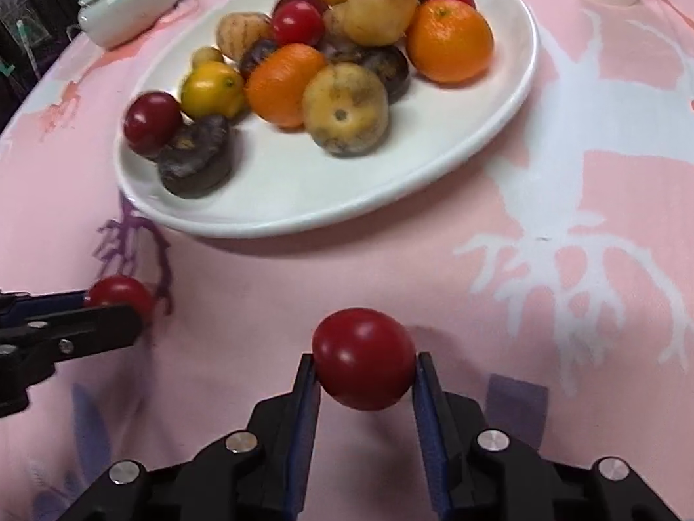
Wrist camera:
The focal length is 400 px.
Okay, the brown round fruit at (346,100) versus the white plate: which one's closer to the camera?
The brown round fruit.
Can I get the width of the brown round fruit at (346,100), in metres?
0.038 metres.
